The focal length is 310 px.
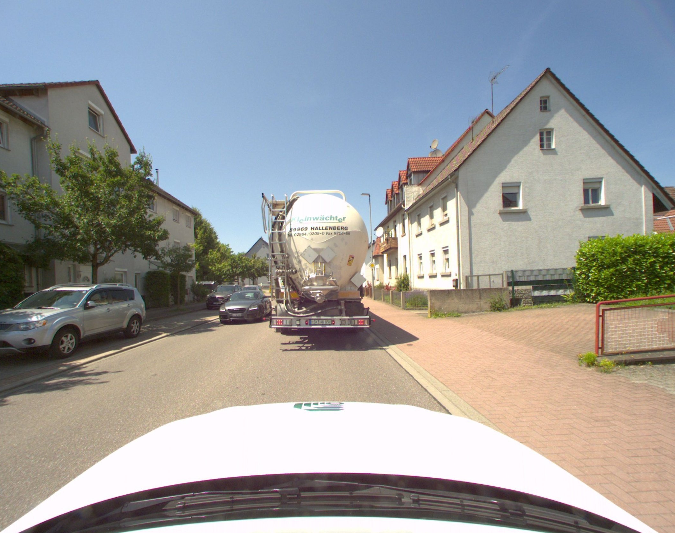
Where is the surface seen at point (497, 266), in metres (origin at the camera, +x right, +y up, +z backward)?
(7.86, -0.06, -16.16)

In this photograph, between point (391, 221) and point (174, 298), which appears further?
point (391, 221)

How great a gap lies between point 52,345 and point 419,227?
21.2 m

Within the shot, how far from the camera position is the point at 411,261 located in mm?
24698

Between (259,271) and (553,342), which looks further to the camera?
(259,271)

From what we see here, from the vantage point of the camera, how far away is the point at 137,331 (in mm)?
9365

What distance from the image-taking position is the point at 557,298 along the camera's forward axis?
41.3 feet

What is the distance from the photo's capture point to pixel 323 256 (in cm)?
705

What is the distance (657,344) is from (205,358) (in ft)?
26.1

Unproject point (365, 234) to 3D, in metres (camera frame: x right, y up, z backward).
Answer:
(0.64, 0.76, -7.61)

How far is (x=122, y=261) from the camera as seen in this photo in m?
16.8

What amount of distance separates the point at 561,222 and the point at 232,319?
1638cm

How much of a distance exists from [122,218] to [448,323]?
11.9 metres

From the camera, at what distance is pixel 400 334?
8.93m

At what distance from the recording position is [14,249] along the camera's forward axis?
369 inches

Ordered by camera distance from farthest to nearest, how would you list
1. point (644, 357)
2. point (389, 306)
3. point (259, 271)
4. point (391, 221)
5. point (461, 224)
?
point (259, 271), point (391, 221), point (389, 306), point (461, 224), point (644, 357)

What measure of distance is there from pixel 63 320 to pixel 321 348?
230 inches

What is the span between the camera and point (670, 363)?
4.94m

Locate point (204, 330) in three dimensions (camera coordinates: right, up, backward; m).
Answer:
(-4.88, -2.32, -10.84)

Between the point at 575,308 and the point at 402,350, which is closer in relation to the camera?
the point at 402,350

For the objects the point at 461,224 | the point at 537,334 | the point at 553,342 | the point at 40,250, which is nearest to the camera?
the point at 553,342

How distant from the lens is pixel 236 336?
9074mm

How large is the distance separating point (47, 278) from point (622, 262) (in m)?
21.7
